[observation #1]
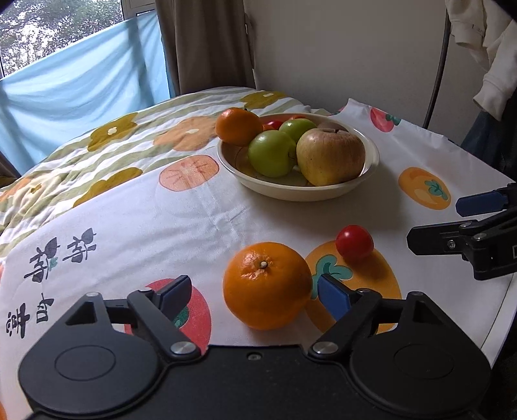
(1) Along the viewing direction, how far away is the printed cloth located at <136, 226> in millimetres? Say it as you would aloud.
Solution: Two hundred forty-nine millimetres
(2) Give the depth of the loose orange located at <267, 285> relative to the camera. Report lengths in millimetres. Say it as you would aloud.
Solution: One hundred thirty-one millimetres
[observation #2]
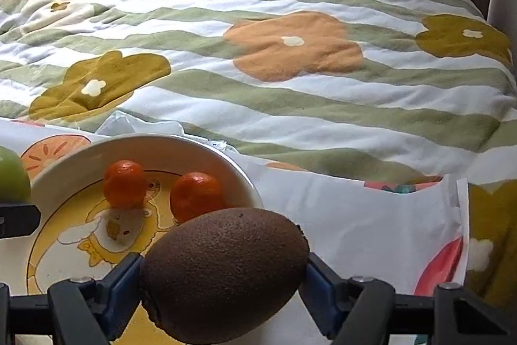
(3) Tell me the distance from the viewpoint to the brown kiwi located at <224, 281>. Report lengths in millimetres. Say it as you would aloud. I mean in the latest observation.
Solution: One hundred fifteen millimetres
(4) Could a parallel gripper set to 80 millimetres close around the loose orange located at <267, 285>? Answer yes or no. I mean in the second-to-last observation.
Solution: Yes
